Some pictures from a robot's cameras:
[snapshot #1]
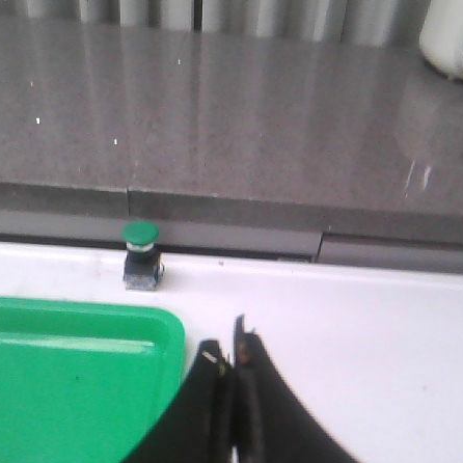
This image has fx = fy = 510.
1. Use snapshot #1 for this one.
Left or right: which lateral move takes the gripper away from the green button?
right
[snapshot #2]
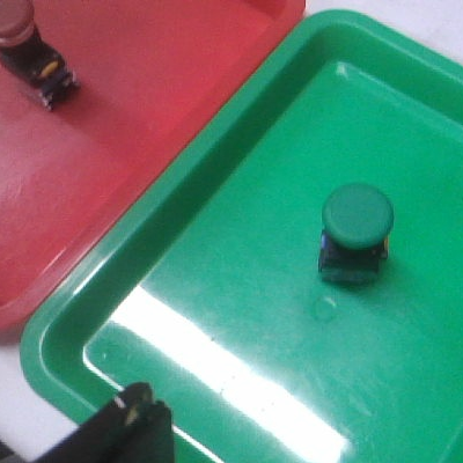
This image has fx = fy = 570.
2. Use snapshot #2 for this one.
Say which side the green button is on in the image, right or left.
right
